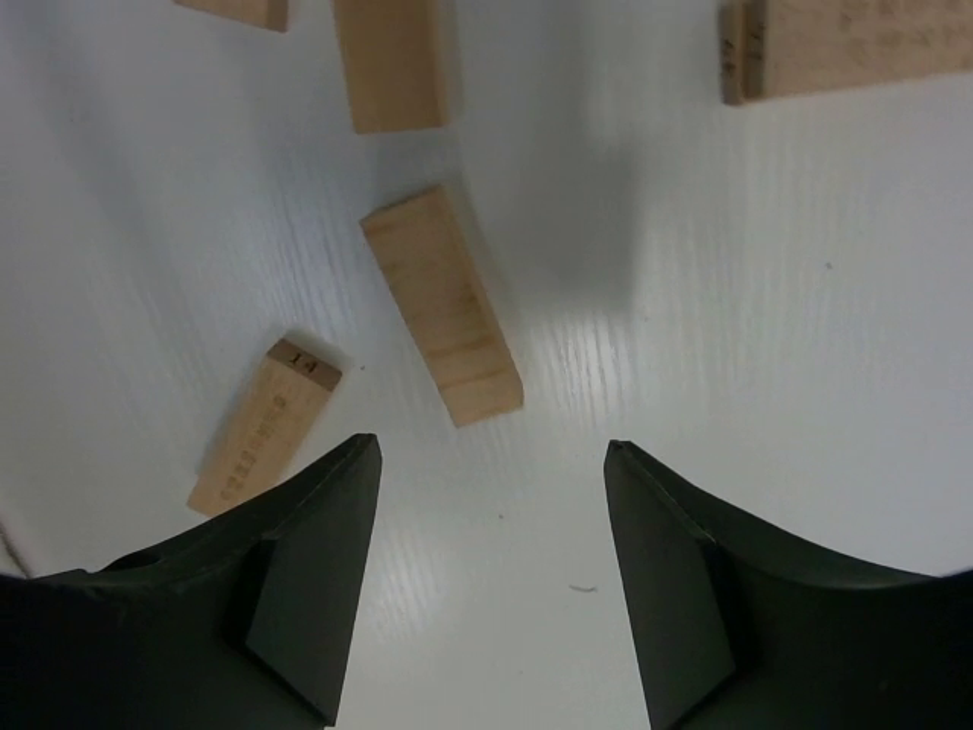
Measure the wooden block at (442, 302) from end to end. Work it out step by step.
Actual size ≈ 7.3 cm
Edge pixels: (402, 205), (489, 416)
Apparent size = √((489 - 402)² + (416 - 205)²) = 228 px
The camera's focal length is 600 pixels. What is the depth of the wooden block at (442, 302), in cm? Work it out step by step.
Distance from the camera = focal length × actual size / apparent size = 600 × 7.3 / 228 = 19.2 cm
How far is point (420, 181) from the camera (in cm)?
18.2
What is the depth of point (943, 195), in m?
0.178
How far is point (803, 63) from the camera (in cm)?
14.1
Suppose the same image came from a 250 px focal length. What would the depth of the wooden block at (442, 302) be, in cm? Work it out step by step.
Distance from the camera = focal length × actual size / apparent size = 250 × 7.3 / 228 = 8.0 cm
